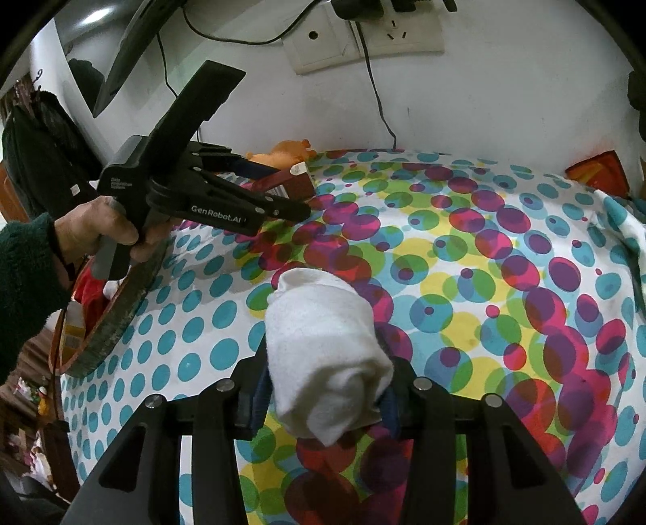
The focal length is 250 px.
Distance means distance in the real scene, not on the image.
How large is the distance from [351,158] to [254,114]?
0.167 meters

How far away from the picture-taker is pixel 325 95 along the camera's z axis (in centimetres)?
23.6

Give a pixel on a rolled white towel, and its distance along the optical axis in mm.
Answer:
(323, 355), 76 mm

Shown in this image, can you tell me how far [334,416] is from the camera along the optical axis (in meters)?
0.081

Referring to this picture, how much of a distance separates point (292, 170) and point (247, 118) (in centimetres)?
17.6

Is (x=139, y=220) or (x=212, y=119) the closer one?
(x=139, y=220)

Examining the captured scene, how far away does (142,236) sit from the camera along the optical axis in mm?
163

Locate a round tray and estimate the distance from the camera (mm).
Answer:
[117, 299], 191 mm

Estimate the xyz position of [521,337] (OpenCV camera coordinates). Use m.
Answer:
(0.105, 0.033, 0.097)

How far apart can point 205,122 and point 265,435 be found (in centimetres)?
46.8

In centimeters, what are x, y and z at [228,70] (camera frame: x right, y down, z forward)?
(-5.5, -12.0, 10.1)

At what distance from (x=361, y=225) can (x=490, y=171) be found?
147 mm

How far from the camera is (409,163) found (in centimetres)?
23.0

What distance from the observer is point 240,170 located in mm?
227

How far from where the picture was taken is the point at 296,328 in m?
0.089

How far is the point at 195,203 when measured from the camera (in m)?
0.135

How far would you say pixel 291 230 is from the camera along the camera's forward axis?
21.7 centimetres

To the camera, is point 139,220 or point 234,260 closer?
point 139,220

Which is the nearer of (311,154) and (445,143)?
(445,143)
